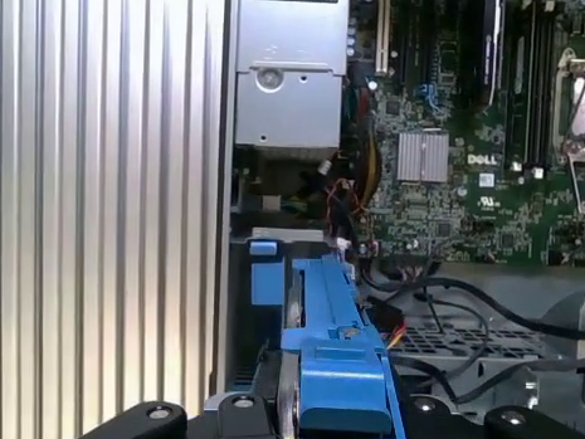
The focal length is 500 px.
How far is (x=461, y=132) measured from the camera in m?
0.451

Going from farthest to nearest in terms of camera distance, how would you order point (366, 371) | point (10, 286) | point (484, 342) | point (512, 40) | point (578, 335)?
point (10, 286) > point (512, 40) > point (484, 342) > point (578, 335) > point (366, 371)

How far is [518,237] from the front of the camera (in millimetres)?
458

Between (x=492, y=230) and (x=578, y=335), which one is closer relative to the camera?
(x=578, y=335)

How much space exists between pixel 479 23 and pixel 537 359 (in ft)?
0.859

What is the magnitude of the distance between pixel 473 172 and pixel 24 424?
1.616 ft

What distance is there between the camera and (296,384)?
11.2 centimetres

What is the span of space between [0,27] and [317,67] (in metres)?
0.346

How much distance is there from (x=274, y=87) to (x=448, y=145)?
0.696 feet

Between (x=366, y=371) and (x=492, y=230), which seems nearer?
(x=366, y=371)

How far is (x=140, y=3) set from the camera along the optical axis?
0.460 metres

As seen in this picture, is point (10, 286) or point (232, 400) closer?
point (232, 400)

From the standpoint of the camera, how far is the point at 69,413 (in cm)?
48.0

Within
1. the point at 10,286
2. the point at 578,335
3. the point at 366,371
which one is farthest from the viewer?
the point at 10,286

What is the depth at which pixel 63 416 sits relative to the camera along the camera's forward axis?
481mm

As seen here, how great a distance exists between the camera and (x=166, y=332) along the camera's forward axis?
0.484 m

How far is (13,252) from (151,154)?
0.545ft

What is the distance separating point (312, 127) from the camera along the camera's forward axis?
0.999 ft

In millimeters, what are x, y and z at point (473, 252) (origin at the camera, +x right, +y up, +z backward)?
(165, -30, -458)

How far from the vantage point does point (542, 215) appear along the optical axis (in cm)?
45.6

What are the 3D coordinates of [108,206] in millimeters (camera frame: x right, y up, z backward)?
(-174, 12, -468)

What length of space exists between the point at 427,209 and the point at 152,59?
290mm

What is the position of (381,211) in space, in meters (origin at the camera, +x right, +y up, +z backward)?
(0.081, 0.007, -0.453)
